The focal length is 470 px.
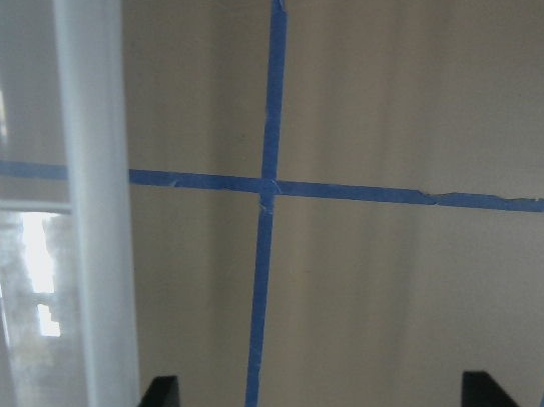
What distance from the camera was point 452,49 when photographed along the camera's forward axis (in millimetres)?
288

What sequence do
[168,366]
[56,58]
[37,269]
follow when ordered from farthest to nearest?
[168,366] → [37,269] → [56,58]

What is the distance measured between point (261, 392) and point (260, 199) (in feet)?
0.518

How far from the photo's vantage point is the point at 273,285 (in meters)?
0.333

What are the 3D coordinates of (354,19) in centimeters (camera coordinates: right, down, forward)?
(4.9, -11.1, 28.2)

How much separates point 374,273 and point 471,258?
70 mm

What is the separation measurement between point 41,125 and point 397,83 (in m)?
0.225

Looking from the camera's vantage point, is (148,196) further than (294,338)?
No

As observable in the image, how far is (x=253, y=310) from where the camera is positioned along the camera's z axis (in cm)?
33.9

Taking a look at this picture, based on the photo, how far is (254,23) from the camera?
0.282 metres

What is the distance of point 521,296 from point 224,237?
223mm

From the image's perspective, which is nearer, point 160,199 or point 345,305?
point 160,199

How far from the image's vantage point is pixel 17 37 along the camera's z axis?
0.282 m

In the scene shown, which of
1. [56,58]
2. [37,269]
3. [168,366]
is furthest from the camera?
[168,366]

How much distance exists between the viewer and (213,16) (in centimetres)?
28.1

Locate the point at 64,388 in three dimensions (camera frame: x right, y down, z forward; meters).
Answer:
(-0.159, 0.142, 0.356)

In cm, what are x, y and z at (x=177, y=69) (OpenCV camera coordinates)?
(-5.8, -8.2, 28.9)

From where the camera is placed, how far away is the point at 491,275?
333 mm

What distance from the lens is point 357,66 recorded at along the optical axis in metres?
0.290

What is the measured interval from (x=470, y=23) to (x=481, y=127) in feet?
0.213

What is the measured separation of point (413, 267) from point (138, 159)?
0.203 m

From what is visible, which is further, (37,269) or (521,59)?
(37,269)

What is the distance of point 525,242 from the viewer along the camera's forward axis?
1.071ft
